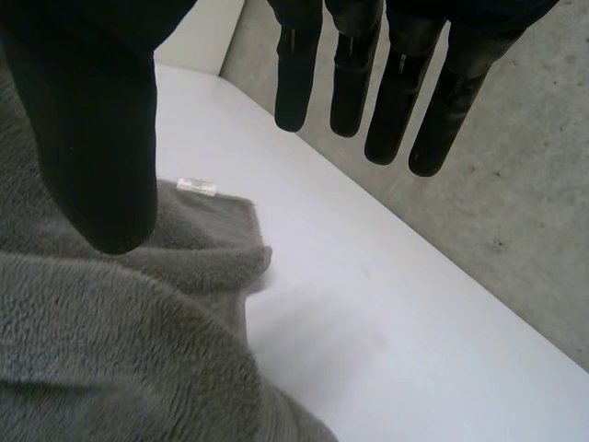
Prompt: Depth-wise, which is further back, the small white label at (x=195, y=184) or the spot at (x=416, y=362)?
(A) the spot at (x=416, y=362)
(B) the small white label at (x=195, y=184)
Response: (B)

